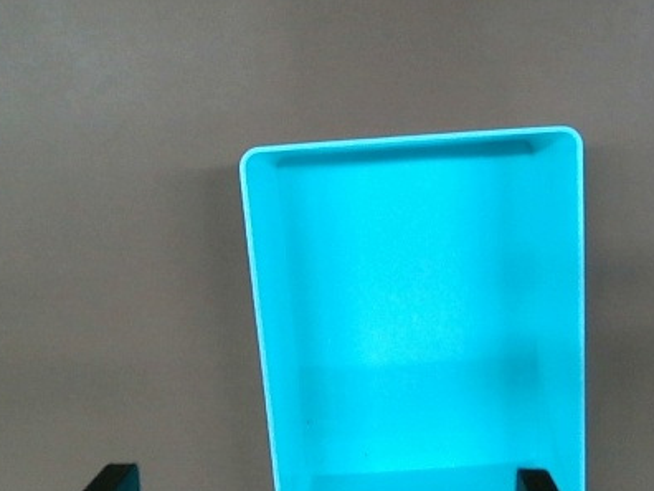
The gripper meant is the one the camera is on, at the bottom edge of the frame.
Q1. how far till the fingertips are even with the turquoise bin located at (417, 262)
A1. 15.2 inches

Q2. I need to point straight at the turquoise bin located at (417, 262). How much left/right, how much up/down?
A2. 1.9 inches right; 0.2 inches up

